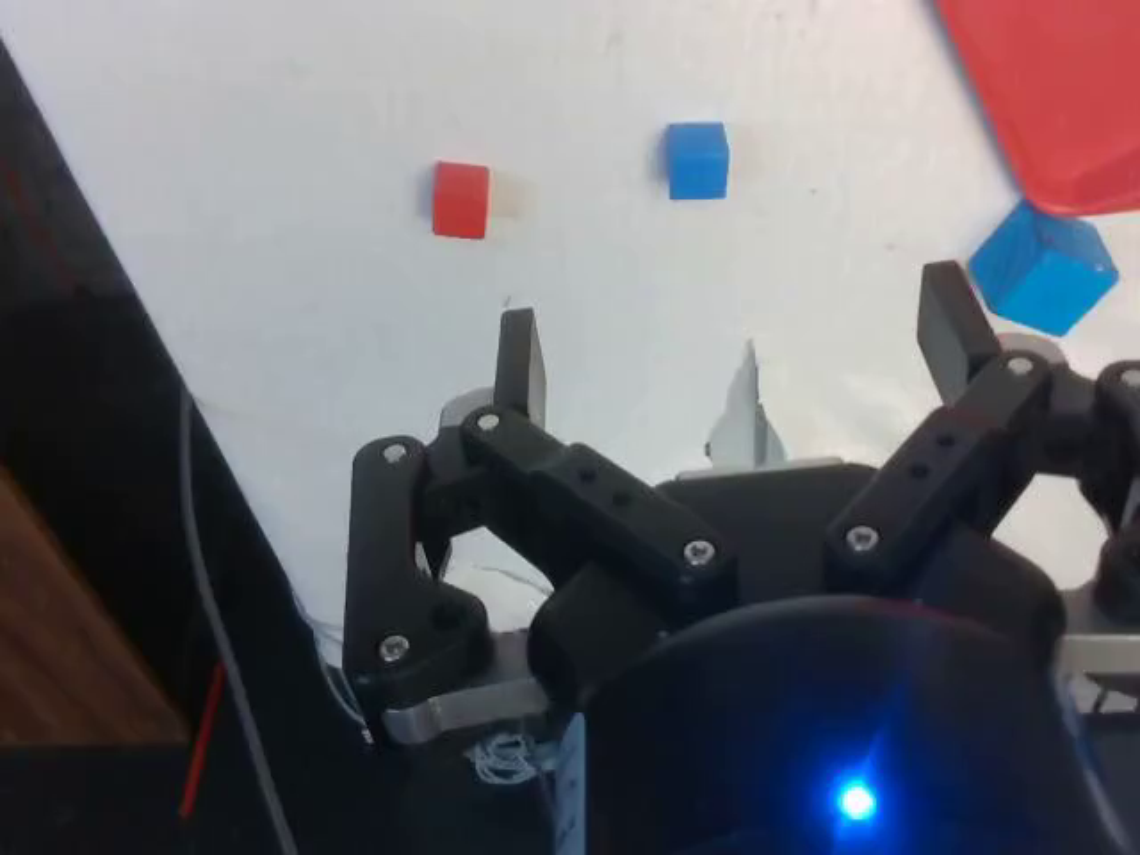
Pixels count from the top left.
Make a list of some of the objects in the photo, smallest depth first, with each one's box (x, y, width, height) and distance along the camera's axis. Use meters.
- red plastic tray: [939, 0, 201, 216], 0.554 m
- small blue cube: [664, 123, 66, 77], 0.557 m
- small red cube: [433, 162, 57, 77], 0.580 m
- small blue cube: [969, 201, 150, 136], 0.585 m

